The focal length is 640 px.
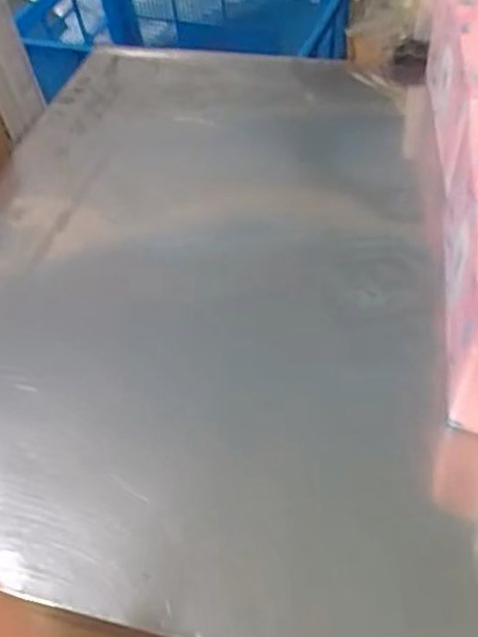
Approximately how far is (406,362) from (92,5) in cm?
170.2

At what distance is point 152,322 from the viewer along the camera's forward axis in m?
0.696

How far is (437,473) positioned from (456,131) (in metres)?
0.298

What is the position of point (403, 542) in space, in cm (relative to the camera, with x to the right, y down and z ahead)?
(18.5, 25.1, 69.6)

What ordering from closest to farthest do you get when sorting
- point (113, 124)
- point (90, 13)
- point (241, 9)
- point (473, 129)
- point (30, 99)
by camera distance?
point (473, 129) → point (113, 124) → point (30, 99) → point (90, 13) → point (241, 9)

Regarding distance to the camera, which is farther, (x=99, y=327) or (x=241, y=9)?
(x=241, y=9)

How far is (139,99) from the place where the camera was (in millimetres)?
822

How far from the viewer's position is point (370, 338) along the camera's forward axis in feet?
2.297

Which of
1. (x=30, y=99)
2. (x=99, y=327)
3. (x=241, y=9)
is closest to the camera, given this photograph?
(x=99, y=327)

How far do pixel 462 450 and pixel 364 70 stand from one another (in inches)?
20.77

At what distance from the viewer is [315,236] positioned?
0.694 m

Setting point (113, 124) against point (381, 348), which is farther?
point (113, 124)

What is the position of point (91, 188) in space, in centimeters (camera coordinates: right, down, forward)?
(-16.1, -14.1, 71.4)

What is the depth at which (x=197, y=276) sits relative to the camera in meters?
0.692

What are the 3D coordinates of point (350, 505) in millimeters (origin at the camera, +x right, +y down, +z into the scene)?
(126, 212, 708)

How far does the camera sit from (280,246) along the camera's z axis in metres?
0.698

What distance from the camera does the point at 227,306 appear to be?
0.699 m

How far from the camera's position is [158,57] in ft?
2.871

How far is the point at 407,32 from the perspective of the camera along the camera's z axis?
763mm

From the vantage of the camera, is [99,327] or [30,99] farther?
[30,99]

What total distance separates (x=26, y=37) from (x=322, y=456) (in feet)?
3.991

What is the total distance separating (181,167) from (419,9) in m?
0.329

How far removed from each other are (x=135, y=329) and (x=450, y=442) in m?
0.353
